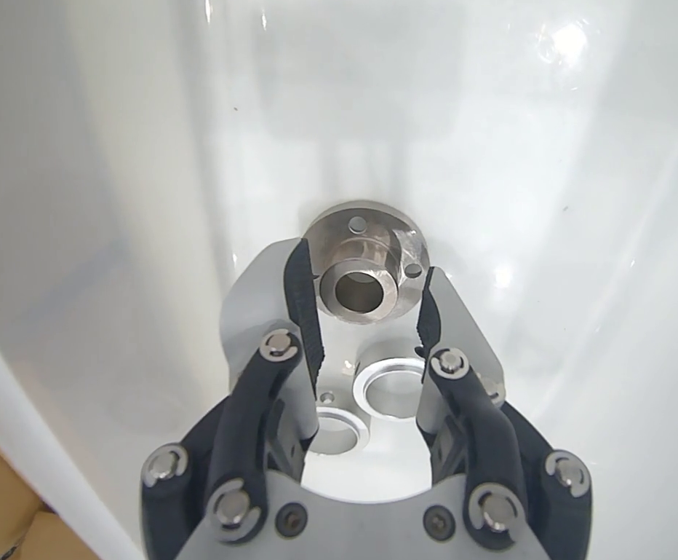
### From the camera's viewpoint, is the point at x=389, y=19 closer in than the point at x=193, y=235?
yep

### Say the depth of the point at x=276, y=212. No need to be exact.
15cm.

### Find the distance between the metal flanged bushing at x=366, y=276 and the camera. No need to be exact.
Roughly 12cm.

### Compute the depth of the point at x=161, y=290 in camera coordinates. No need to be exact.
Its depth is about 18cm.

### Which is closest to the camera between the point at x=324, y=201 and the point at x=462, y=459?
I'd say the point at x=462, y=459.

